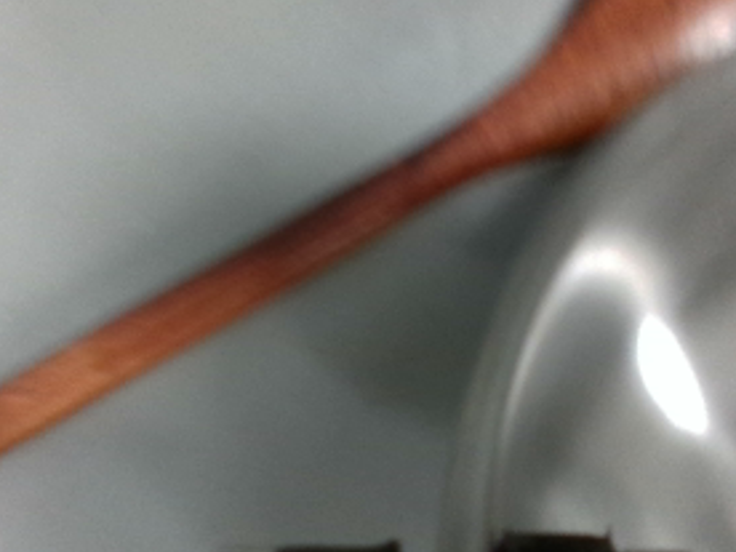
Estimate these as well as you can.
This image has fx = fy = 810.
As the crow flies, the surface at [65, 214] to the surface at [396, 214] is 59 mm.
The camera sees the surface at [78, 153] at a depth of 142 mm.
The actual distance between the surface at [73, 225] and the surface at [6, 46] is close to 32 mm.
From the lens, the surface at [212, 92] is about 136 mm away.
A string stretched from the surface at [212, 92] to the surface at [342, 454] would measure 65 mm.
